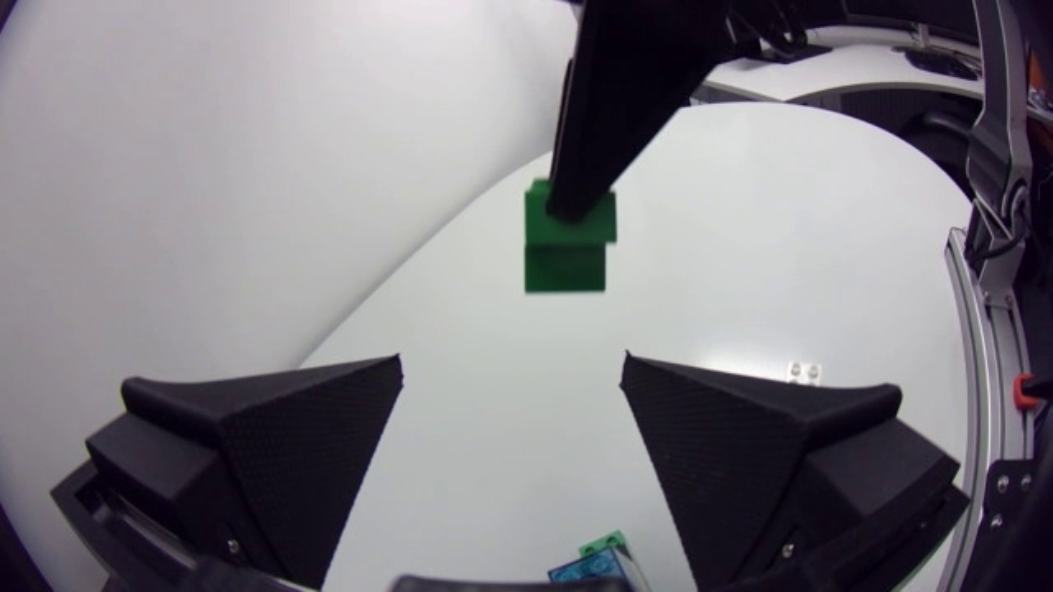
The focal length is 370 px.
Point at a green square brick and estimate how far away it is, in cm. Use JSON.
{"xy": [565, 268], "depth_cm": 13.1}
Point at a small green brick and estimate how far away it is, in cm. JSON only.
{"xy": [601, 541], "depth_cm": 19.6}
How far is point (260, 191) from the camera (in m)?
0.526
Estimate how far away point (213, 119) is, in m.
0.438
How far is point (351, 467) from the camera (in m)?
0.073
